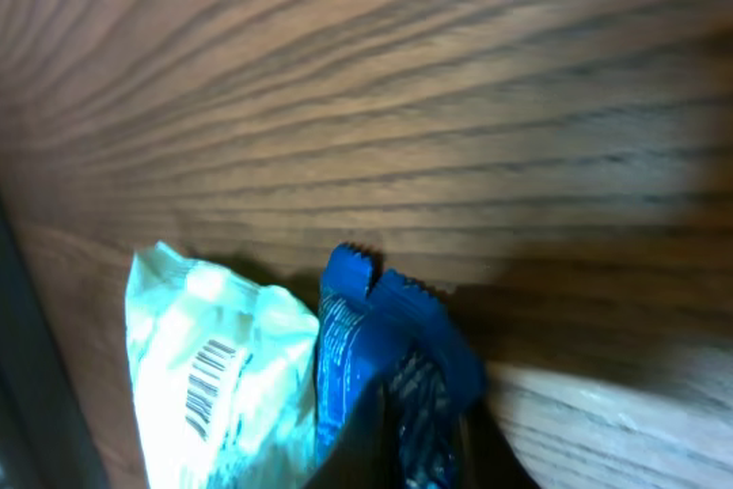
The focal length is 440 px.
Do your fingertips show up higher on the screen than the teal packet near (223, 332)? No.
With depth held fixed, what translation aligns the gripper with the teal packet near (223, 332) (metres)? left: 0.053; up: 0.001
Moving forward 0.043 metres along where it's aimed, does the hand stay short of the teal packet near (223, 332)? No.
